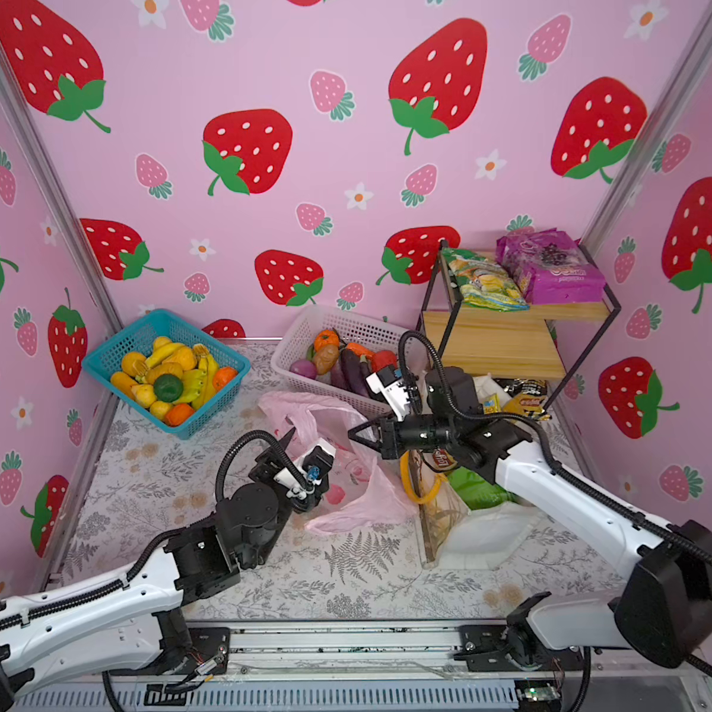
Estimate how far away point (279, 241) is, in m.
1.05
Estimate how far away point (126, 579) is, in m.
0.49
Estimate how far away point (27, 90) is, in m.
0.80
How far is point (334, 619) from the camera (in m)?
0.80
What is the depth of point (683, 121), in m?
0.81
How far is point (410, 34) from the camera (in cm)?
74.6
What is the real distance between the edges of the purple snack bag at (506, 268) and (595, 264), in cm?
15.9
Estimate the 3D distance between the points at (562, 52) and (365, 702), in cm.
115.9
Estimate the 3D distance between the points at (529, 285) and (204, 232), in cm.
71.1
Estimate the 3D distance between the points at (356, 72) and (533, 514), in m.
0.94
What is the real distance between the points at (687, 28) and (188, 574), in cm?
116.7
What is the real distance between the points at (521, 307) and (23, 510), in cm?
102.0
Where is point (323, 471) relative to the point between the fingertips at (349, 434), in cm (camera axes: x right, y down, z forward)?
-5.3, 2.4, -20.6
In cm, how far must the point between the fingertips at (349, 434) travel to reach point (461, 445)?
21.5
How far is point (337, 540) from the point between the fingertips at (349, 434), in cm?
25.9
